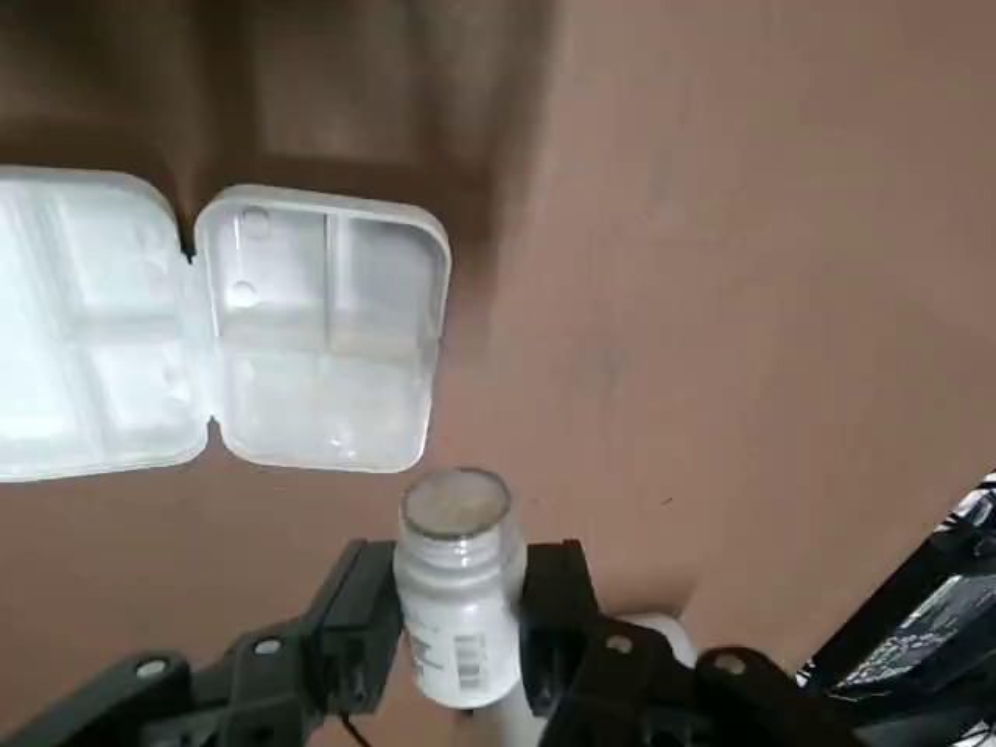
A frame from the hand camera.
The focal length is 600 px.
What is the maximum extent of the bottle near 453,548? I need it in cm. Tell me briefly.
Physically, the bottle near 453,548 is about 5.4 centimeters in length.
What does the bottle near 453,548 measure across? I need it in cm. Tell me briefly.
The true width of the bottle near 453,548 is 2.5 centimeters.
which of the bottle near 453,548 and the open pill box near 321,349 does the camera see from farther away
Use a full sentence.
For the bottle near 453,548 versus the open pill box near 321,349, the deeper object is the open pill box.
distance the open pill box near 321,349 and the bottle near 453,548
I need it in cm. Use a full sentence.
Between the open pill box near 321,349 and the bottle near 453,548, the distance is 11.5 centimeters.
